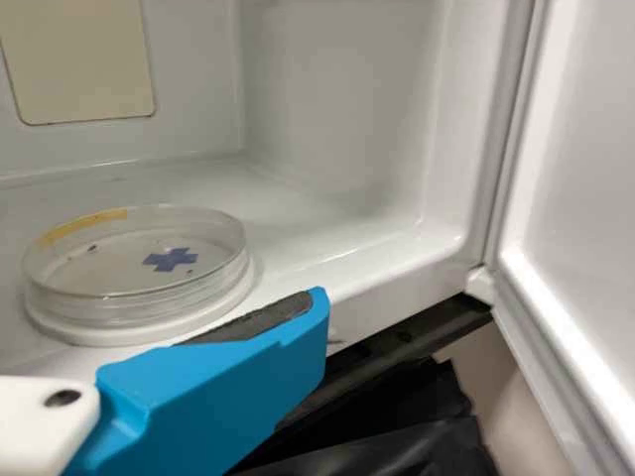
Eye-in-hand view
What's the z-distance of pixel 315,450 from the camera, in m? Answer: 0.231 m.
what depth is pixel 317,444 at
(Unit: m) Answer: 0.234 m.
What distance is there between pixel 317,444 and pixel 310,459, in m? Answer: 0.009 m.
